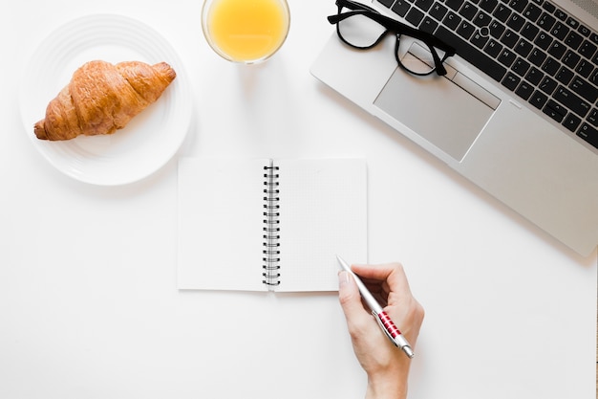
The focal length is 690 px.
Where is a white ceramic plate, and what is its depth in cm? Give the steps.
Location: (139, 131)
Opposite edges: (65, 26), (147, 175)
Apparent size = sqrt((147 - 65)^2 + (175 - 26)^2) = 170 px
Physical size: about 18.8 cm
Depth = focal length * physical size / apparent size = 690 * 18.8 / 170 = 76.3 cm
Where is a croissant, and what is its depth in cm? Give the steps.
Location: (103, 99)
Opposite edges: (34, 129), (171, 68)
Apparent size = sqrt((171 - 34)^2 + (129 - 68)^2) = 150 px
Physical size: about 16.0 cm
Depth = focal length * physical size / apparent size = 690 * 16.0 / 150 = 73.6 cm
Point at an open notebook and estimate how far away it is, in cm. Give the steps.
Location: (269, 223)
Opposite edges: (180, 232), (365, 213)
Apparent size = sqrt((365 - 180)^2 + (232 - 213)^2) = 186 px
Physical size: about 21.0 cm
Depth = focal length * physical size / apparent size = 690 * 21.0 / 186 = 77.9 cm
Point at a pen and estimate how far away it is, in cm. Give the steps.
Location: (379, 313)
Opposite edges: (337, 255), (411, 357)
Apparent size = sqrt((411 - 337)^2 + (357 - 255)^2) = 126 px
Physical size: about 12.7 cm
Depth = focal length * physical size / apparent size = 690 * 12.7 / 126 = 69.5 cm
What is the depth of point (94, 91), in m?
0.737
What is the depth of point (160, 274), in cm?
78.9
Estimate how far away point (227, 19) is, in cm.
72.8
